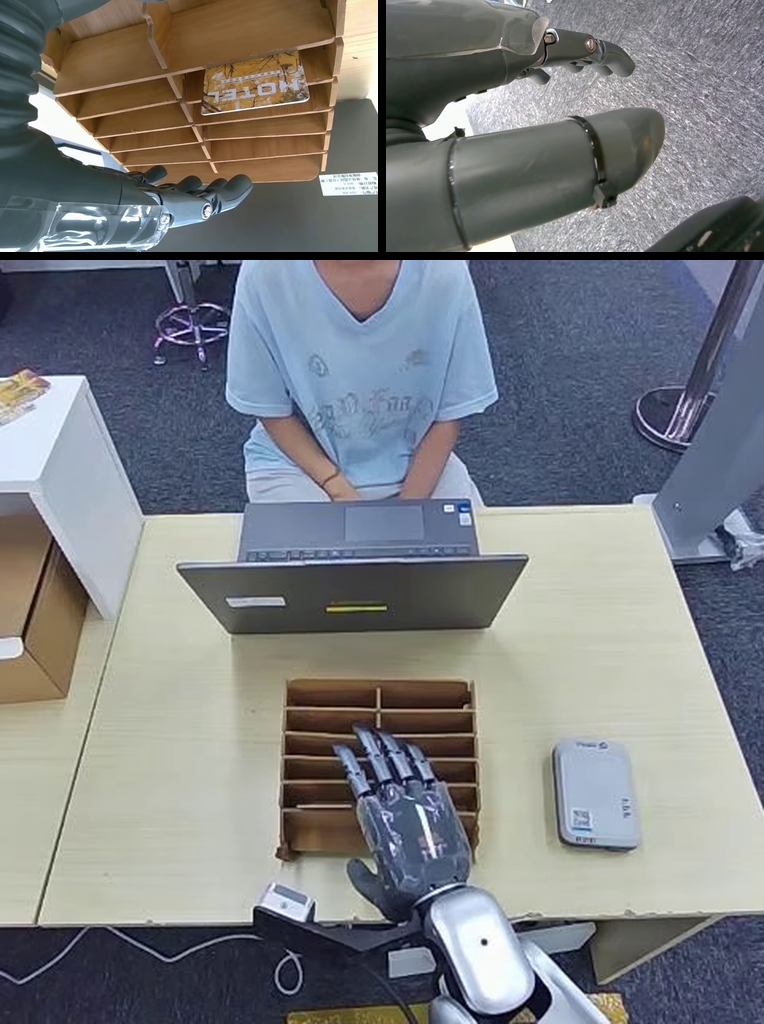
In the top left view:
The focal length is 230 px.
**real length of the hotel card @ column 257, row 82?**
Around 5.2 centimetres

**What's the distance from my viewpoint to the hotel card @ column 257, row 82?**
Around 11.9 centimetres

